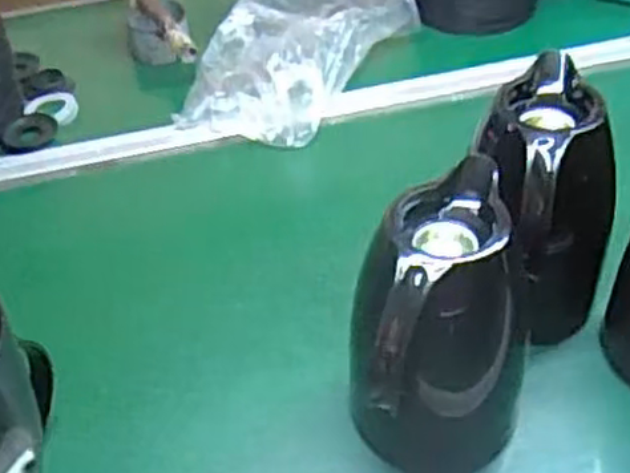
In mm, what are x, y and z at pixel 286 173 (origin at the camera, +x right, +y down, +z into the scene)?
(-32, -71, 990)

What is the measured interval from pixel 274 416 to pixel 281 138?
347 millimetres

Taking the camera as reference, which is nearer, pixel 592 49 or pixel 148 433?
pixel 148 433

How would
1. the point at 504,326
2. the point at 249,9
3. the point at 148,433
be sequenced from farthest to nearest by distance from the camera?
1. the point at 249,9
2. the point at 148,433
3. the point at 504,326

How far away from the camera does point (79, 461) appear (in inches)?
25.64

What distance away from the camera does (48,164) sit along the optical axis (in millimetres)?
936

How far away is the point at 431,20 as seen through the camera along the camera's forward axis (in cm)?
112.8

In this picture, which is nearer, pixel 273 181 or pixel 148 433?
pixel 148 433

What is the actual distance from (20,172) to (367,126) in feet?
1.234

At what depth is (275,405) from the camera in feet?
2.339

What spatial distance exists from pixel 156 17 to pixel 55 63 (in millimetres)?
174

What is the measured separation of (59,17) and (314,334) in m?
0.653

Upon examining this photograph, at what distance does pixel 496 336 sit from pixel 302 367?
211mm

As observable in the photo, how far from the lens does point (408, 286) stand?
0.531m

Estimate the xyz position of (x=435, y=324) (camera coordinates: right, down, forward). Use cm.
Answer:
(7.9, 5.8, 58.2)

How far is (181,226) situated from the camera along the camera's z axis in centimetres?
98.3

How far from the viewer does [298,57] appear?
95.0 cm

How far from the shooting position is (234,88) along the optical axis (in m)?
0.999

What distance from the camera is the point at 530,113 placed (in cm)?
66.7

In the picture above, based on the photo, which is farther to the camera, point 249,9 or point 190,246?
point 249,9

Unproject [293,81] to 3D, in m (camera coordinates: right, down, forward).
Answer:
(-0.023, -0.161, 0.917)

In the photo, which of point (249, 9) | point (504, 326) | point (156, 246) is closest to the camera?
point (504, 326)
